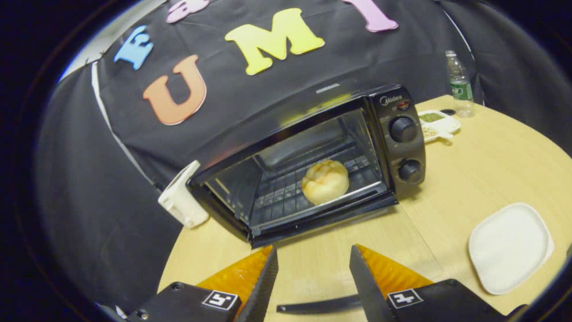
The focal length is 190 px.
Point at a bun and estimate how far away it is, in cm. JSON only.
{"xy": [325, 181], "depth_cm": 32.8}
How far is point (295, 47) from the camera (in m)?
0.59
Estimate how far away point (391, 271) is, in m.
0.09
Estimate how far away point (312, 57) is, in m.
0.61
